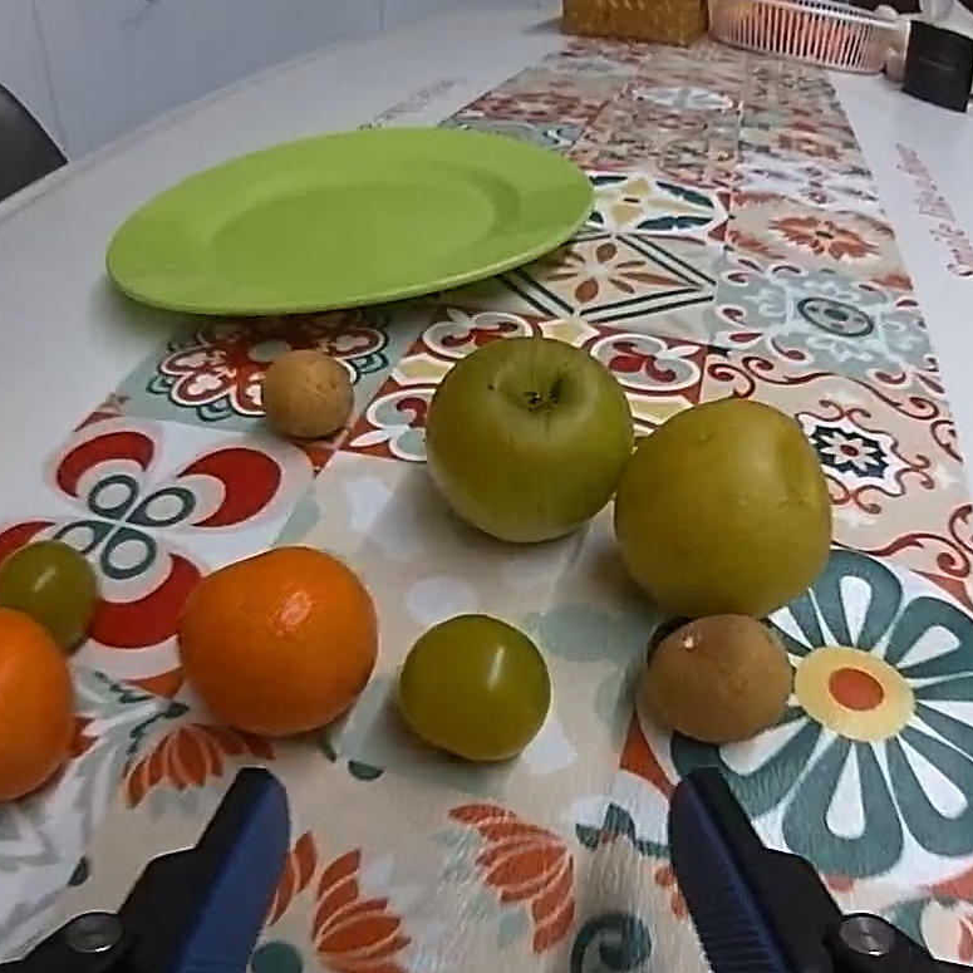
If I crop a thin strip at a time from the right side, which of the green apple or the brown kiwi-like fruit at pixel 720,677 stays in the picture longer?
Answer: the green apple
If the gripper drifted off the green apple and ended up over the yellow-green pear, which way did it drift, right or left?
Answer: right
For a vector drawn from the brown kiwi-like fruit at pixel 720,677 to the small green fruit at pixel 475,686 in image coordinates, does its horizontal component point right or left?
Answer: left
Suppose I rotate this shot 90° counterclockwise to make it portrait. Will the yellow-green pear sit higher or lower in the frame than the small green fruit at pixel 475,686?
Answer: higher
